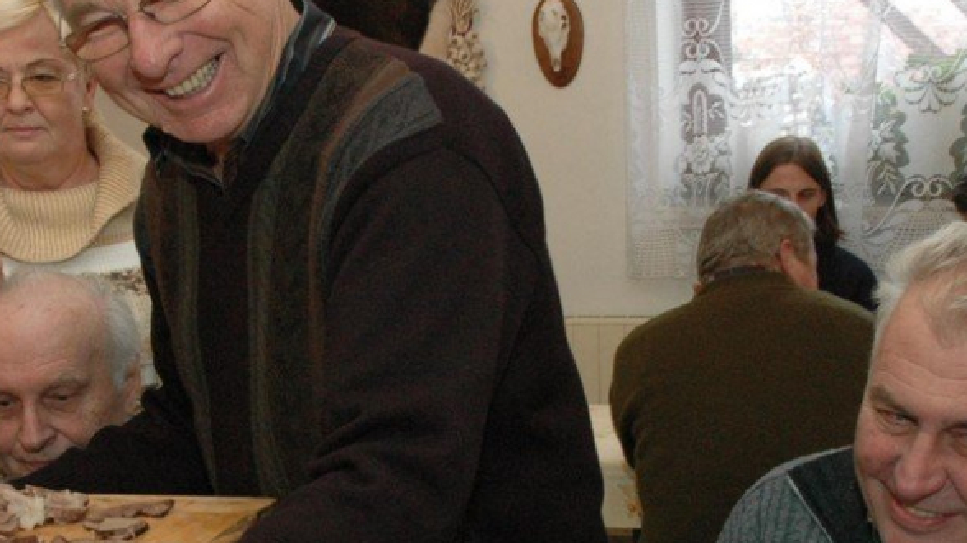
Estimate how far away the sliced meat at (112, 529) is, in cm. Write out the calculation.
Opposite edges: (85, 528), (148, 526)
True size ≈ 6.6 cm
Size in the image = √((148 - 85)² + (528 - 526)²) = 63 px
Focal length ≈ 1480 px
Distance = focal length × true size / size in the image = 1480 × 6.6 / 63 = 155.0 cm
